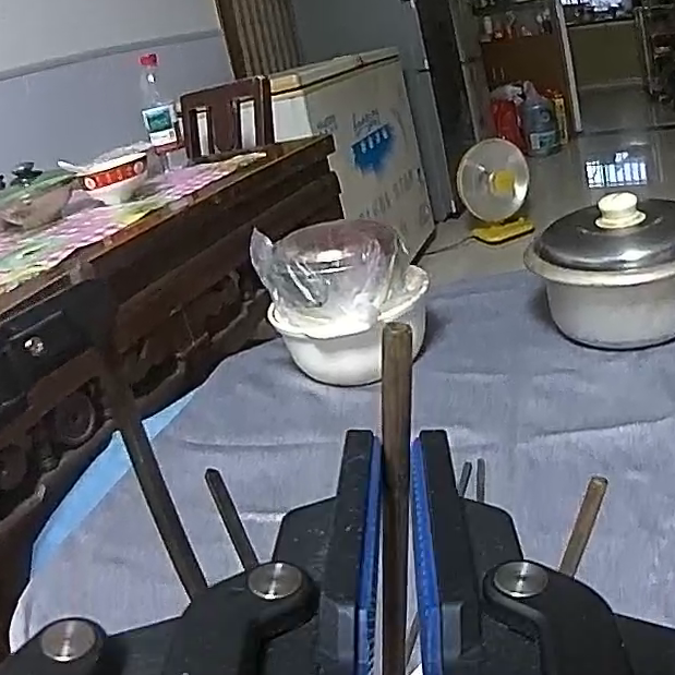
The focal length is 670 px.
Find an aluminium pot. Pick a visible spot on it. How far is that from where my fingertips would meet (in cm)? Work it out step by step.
Where the fingertips would meet: at (392, 458), depth ≈ 12.9 cm
Aluminium pot: at (621, 268), depth ≈ 63.4 cm
Ahead = object depth − fingertip depth = 63.4 − 12.9 = 50.5 cm
Right of the fingertips ≈ 22.9 cm
Down from the fingertips ≈ -4.1 cm
Distance = √(ahead² + right² + down²) = √(50.5² + 22.9² + (-4.1)²) = 55.6 cm
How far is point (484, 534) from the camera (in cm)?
9.5
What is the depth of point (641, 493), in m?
0.470
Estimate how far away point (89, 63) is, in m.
1.947
